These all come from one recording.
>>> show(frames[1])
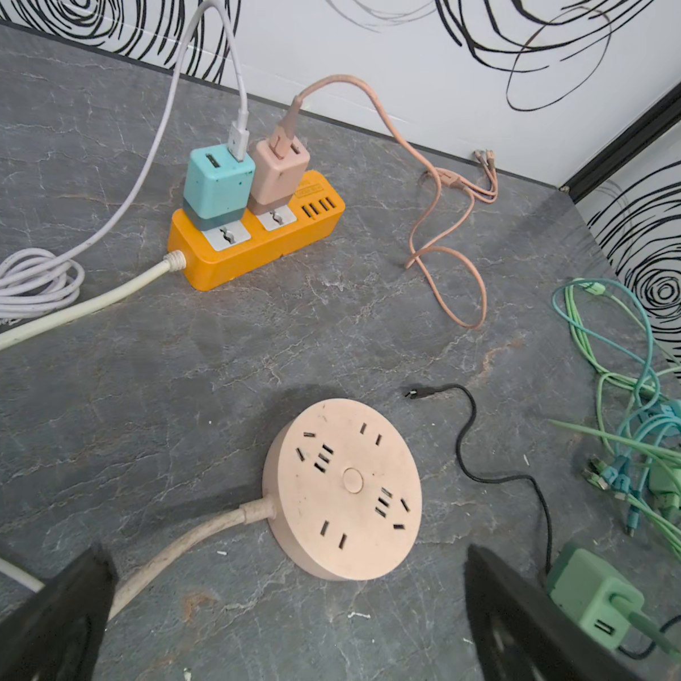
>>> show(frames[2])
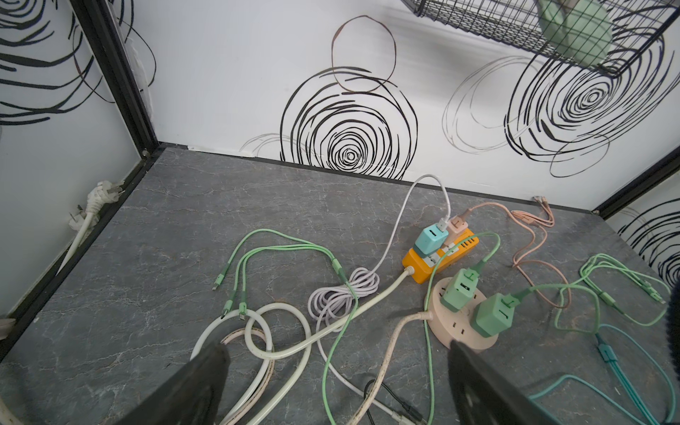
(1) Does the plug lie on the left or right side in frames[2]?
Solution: right
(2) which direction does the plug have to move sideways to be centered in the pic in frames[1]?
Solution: right
